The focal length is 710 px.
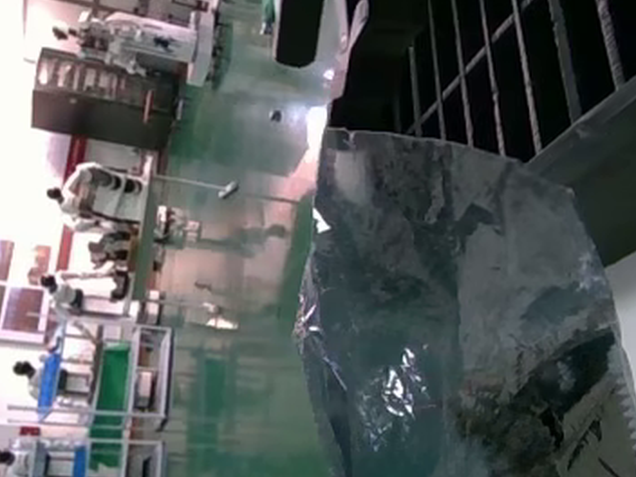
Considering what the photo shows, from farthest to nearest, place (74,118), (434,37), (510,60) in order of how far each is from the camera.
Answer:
(74,118) > (434,37) > (510,60)

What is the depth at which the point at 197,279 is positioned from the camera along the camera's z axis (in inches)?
240.55

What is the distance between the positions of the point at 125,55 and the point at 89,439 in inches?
138.10

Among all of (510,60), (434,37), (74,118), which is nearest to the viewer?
(510,60)

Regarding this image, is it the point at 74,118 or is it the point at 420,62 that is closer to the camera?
the point at 420,62

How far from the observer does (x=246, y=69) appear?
547.3 centimetres

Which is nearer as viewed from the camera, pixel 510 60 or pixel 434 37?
pixel 510 60

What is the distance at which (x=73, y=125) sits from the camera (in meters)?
8.136

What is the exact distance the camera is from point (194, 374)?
5.700 m

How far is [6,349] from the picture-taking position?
733.6 centimetres

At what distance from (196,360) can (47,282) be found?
2102 millimetres

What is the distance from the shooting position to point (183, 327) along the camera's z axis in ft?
21.031

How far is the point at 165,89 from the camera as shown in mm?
7628

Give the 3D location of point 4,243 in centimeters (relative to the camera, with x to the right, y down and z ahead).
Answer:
(-340.4, 5.0, 769.0)

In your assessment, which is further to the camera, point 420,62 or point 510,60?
point 420,62

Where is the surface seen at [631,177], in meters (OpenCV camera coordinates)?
(0.199, -0.038, 0.448)

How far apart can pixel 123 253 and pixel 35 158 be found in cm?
386.4

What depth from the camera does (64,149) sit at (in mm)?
8280

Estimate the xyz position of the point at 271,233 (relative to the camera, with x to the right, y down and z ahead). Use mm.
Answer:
(-275, -26, 4254)

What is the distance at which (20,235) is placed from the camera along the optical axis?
7770mm

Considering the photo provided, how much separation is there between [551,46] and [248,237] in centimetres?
428.7

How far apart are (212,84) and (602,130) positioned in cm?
661.5

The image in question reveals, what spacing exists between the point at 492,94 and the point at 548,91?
6.4 cm
